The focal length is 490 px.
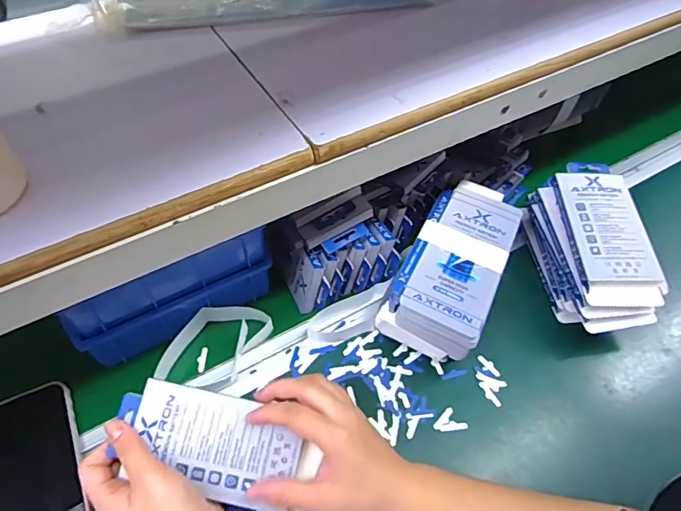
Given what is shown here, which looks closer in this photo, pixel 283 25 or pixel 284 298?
pixel 283 25

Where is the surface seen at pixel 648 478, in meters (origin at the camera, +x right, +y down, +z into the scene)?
(0.274, 0.199, 0.444)

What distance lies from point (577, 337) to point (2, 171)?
53.6 centimetres

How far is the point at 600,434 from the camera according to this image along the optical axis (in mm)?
471

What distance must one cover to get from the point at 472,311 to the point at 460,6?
37.5 cm

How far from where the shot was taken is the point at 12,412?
0.450m

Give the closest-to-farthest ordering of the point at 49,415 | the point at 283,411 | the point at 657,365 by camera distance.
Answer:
the point at 283,411 < the point at 49,415 < the point at 657,365

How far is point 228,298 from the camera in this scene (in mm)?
509

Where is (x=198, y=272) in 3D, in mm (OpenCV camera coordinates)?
(-136, 16, 470)

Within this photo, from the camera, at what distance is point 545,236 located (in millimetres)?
547

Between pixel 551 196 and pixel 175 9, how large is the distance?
430 millimetres

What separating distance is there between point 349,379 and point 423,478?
0.126 metres

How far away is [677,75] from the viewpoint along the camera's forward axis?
1032mm

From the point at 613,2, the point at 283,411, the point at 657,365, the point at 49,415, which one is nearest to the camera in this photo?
the point at 283,411

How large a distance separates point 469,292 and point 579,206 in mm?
167

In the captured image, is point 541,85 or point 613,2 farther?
point 613,2

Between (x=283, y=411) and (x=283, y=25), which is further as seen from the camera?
(x=283, y=25)

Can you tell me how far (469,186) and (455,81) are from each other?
0.193 metres

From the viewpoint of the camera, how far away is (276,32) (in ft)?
1.577

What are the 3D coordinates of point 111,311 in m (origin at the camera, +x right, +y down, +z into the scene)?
(-0.206, 0.050, 0.443)

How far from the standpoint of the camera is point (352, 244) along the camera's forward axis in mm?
503

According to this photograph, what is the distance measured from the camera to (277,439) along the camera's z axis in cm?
40.3

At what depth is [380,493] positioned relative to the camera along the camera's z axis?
0.381 m
